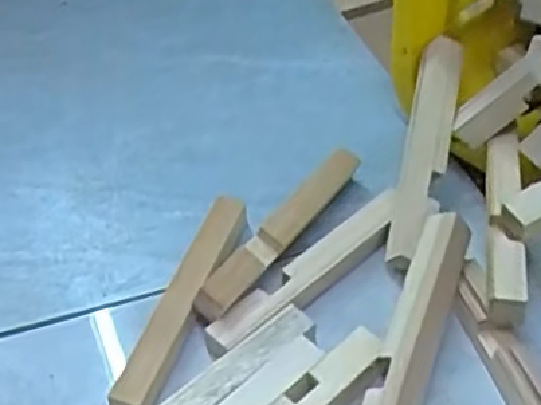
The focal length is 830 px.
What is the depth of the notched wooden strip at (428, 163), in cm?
49.0
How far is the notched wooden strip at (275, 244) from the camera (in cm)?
47.6
